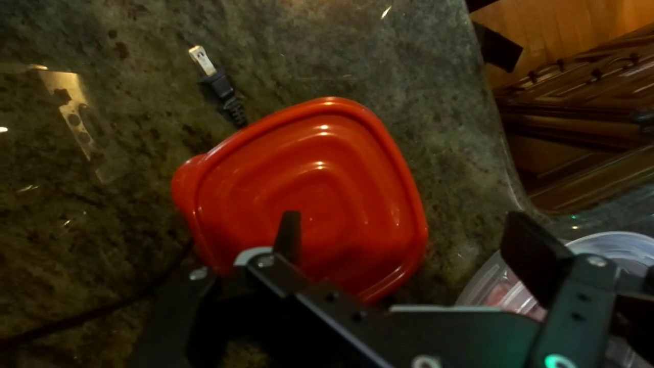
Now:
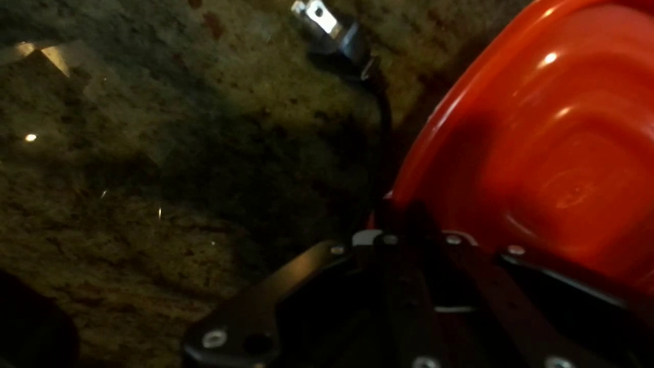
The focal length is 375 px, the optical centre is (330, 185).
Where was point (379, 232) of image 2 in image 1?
on the gripper
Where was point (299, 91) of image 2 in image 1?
[173, 107]
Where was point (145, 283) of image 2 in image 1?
[20, 236]
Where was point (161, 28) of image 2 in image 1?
[86, 45]
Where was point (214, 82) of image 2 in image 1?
[114, 87]
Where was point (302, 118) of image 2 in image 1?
[173, 127]
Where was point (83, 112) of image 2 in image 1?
[16, 87]
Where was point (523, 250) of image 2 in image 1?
on the gripper
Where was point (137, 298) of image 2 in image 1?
[9, 249]
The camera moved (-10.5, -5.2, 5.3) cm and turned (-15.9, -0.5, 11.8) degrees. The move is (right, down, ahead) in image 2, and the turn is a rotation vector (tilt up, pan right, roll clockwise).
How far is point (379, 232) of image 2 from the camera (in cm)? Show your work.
Match in image 1: it moves with the camera, so can't triangulate
Depth ~ 13.8 cm
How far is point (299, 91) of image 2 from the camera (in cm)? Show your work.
Match in image 1: (173, 107)
Lens distortion: small
Without the rotation = (173, 107) rotated by (15.9, 0.5, -11.8) degrees = (138, 28)
Parallax in x = 138 - 299 = -161 px
Pixels from centre = 138 - 330 = -192 px
Depth = (focal length * move right - pixels from centre * move ahead) / parallax = (375 * (-10.5) - (-192) * 5.3) / (-161) = (-3937.5 - (-1017.6)) / (-161) = -2919.9 / (-161) = 18.1 cm
